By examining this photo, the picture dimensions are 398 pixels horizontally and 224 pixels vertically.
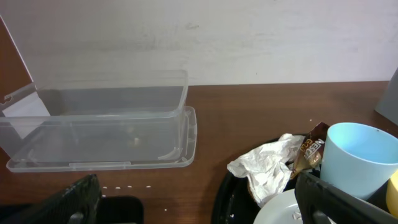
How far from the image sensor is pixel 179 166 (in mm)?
333

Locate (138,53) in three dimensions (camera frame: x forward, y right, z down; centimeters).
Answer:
(58.6, -18.0, -17.0)

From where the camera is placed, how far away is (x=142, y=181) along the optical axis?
12.27 inches

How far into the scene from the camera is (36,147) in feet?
1.065

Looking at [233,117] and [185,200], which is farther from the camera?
[233,117]

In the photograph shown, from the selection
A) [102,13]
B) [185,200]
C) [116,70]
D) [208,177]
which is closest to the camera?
[185,200]

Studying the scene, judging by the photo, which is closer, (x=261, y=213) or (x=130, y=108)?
(x=261, y=213)

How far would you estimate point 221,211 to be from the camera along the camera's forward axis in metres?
0.251

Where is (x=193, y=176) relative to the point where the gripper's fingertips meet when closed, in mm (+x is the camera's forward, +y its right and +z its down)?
(221, -8, 66)

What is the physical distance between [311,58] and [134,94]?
1.630 ft

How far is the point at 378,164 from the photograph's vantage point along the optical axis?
0.207 metres

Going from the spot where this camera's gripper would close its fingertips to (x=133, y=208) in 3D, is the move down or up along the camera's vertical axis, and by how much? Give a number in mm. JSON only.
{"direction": "down", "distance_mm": 78}

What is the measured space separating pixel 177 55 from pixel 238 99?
0.709 ft

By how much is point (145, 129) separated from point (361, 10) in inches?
23.82

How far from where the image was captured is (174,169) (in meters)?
0.330

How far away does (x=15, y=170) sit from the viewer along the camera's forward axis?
0.337 meters

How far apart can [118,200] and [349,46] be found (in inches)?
26.23

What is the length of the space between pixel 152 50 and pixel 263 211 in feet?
1.638

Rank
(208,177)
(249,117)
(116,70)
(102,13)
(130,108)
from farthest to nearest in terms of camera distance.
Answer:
(116,70) → (102,13) → (130,108) → (249,117) → (208,177)

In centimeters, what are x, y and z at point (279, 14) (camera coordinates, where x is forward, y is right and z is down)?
(52.0, 20.6, -25.4)

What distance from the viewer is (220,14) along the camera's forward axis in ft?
1.725

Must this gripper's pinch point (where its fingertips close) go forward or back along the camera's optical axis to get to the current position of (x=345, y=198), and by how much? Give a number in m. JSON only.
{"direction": "back", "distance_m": 0.029}

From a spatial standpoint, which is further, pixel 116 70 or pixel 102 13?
pixel 116 70

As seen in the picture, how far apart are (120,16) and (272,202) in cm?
55.9

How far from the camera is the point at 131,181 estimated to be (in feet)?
1.025

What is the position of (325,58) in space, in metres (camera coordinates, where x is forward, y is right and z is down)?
(0.572, 0.358, -0.153)

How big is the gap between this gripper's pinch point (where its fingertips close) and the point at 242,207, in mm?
199
